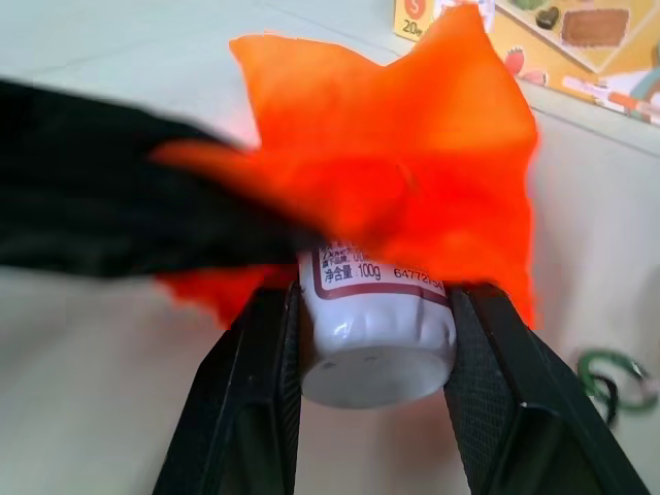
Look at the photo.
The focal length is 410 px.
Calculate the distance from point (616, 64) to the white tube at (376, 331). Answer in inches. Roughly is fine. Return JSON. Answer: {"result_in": 10}
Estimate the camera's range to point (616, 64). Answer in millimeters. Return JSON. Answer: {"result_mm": 233}
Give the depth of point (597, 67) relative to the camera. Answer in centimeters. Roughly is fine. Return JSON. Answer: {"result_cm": 24}
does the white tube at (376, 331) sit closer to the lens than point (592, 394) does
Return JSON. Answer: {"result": true}
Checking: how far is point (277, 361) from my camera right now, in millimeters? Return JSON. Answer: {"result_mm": 63}
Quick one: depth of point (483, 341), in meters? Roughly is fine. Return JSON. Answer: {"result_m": 0.07}
